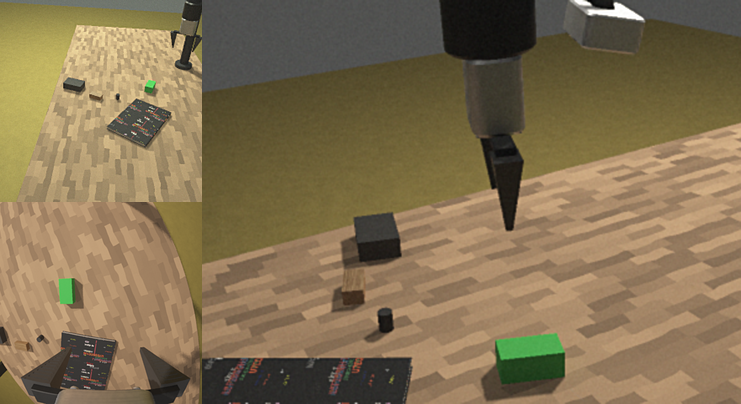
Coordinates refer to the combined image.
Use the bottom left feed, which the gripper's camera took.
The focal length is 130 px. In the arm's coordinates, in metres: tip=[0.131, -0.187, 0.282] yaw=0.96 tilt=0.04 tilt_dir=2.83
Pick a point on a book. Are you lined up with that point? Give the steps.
Book: at (87, 361)
Going straight down, the gripper lands at: (107, 304)
Offset right in the image ~ -0.058 m
Offset up in the image ~ -0.172 m
Image right, in the arm's axes = (cos(yaw), sin(yaw)) = (cos(0.96), sin(0.96)) = (0.574, 0.819)
Image up, in the arm's axes = (-sin(yaw), cos(yaw)) = (-0.819, 0.574)
Move = offset right * image right + offset up * image up = -0.058 * (0.574, 0.819) + (-0.172) * (-0.819, 0.574) = (0.108, -0.146) m
Goal = tip + move = (0.131, -0.187) + (0.108, -0.146) = (0.239, -0.333) m
Length of the move = sqrt(0.108**2 + (-0.146)**2) = 0.182 m
Lined up (within 0.02 m)? 0.182 >= 0.02, so no
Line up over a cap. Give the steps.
Cap: at (40, 338)
Going straight down, the gripper lands at: (107, 304)
Offset right in the image ~ -0.196 m
Offset up in the image ~ -0.100 m
Image right, in the arm's axes = (cos(yaw), sin(yaw)) = (cos(0.96), sin(0.96)) = (0.574, 0.819)
Image up, in the arm's axes = (-sin(yaw), cos(yaw)) = (-0.819, 0.574)
Move = offset right * image right + offset up * image up = -0.196 * (0.574, 0.819) + (-0.100) * (-0.819, 0.574) = (-0.031, -0.218) m
Goal = tip + move = (0.131, -0.187) + (-0.031, -0.218) = (0.100, -0.405) m
Length of the move = sqrt((-0.031)**2 + (-0.218)**2) = 0.220 m
Already lined up (within 0.02 m)? 0.220 >= 0.02, so no
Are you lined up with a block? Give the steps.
Block: at (67, 291)
Going straight down, the gripper lands at: (107, 304)
Offset right in the image ~ -0.099 m
Offset up in the image ~ 0.040 m
Image right, in the arm's axes = (cos(yaw), sin(yaw)) = (cos(0.96), sin(0.96)) = (0.574, 0.819)
Image up, in the arm's axes = (-sin(yaw), cos(yaw)) = (-0.819, 0.574)
Move = offset right * image right + offset up * image up = -0.099 * (0.574, 0.819) + 0.040 * (-0.819, 0.574) = (-0.090, -0.058) m
Goal = tip + move = (0.131, -0.187) + (-0.090, -0.058) = (0.041, -0.245) m
Length of the move = sqrt((-0.090)**2 + (-0.058)**2) = 0.107 m
Lined up (within 0.02 m)? 0.107 >= 0.02, so no
